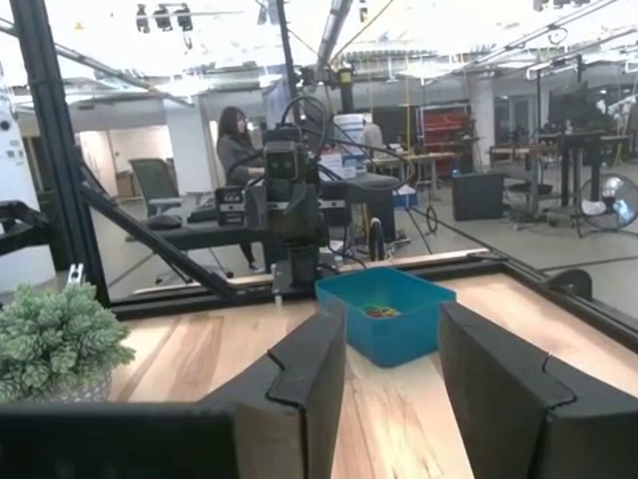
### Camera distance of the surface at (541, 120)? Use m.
4.613 m

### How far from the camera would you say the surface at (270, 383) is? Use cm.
6.4 cm

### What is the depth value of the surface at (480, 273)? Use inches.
30.7 in

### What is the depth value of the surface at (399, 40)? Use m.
4.442 m

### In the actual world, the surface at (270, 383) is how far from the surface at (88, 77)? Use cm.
495.7 cm

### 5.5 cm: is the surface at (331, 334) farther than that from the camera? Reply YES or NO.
YES

